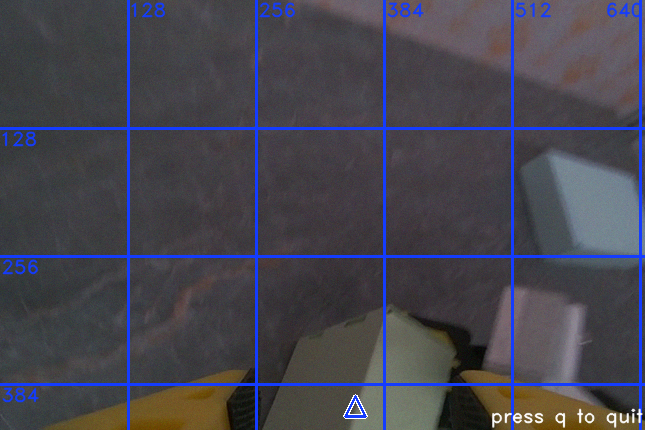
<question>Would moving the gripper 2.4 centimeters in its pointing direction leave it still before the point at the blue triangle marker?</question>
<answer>Yes</answer>
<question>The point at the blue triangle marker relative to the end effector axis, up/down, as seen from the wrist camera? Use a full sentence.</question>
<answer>In the wrist view, the vertical jog that puts the tool tip in line with the point at the blue triangle marker is 6.5 centimeters down.</answer>
